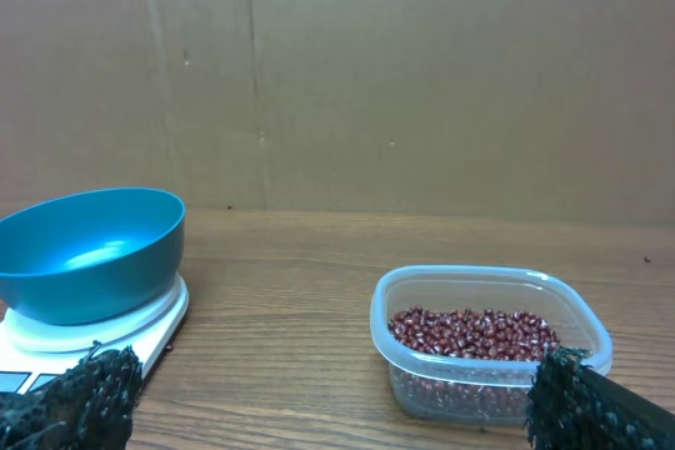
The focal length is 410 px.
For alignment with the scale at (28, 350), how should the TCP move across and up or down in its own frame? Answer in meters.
left: 0.25 m and down: 0.15 m
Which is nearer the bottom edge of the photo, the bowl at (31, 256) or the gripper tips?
the gripper tips
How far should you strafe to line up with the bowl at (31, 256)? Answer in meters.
left: 0.29 m
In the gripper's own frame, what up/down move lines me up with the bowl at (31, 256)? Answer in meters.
down: 0.12 m
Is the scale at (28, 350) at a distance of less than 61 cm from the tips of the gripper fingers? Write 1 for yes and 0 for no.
1
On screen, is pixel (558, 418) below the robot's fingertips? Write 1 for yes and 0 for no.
1
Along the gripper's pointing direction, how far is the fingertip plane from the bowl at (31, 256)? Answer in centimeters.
26 cm
